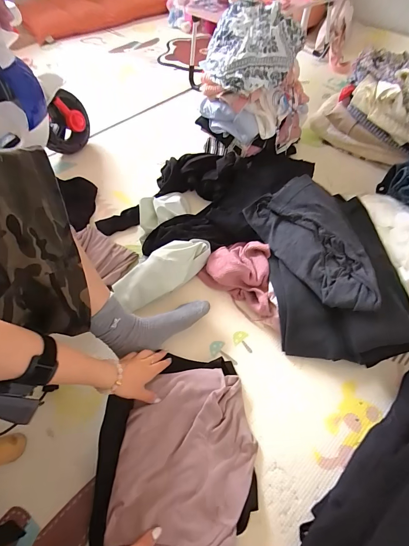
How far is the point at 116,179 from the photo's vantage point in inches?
43.70

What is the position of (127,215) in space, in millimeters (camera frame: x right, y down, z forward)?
(-226, -170, 870)

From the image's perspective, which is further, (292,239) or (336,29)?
(336,29)

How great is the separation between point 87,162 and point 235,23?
2.149 feet

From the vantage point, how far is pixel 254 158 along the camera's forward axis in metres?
0.88

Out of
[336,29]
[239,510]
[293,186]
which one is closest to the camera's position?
[239,510]

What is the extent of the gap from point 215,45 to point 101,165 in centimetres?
56.6

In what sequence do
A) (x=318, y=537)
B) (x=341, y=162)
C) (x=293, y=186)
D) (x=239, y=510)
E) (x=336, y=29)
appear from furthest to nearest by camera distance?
(x=336, y=29) > (x=341, y=162) > (x=293, y=186) > (x=239, y=510) > (x=318, y=537)

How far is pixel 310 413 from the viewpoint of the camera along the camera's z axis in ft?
1.85

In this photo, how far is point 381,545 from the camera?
15.56 inches

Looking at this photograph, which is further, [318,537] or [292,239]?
[292,239]

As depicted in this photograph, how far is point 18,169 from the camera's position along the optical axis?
15.46 inches

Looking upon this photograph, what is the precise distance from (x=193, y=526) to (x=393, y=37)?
2.19 m

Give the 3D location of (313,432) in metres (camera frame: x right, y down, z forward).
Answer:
(0.207, 0.299, 0.546)

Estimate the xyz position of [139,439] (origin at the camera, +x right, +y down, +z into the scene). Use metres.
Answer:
(-0.111, 0.286, 0.506)

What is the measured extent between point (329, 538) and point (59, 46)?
237.9cm

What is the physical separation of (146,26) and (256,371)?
2.10 m

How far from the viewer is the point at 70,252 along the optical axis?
1.512 ft

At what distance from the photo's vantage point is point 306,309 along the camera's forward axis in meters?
0.61

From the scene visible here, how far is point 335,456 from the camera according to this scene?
516 millimetres

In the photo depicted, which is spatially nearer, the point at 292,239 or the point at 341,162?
the point at 292,239

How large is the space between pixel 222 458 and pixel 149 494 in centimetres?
12.9

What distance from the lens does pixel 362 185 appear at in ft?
3.12
